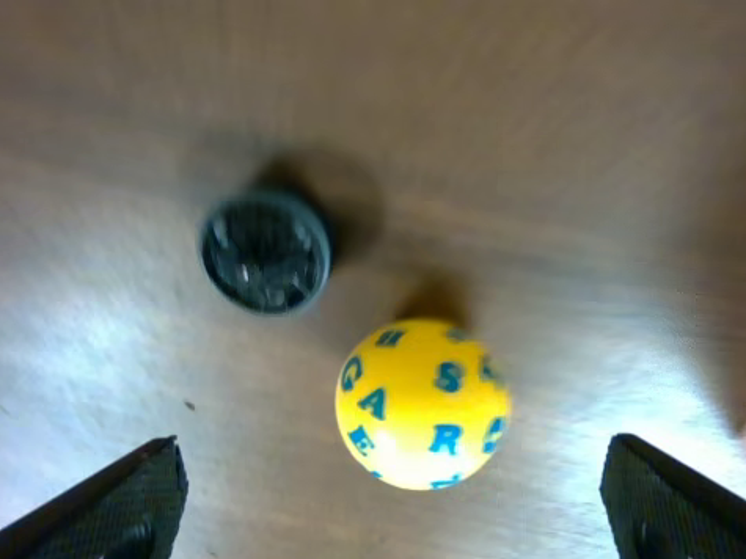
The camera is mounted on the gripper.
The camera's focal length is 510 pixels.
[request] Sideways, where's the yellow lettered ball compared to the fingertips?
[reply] My estimate is 0.3 inches right.
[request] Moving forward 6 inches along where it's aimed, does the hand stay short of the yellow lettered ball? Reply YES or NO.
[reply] NO
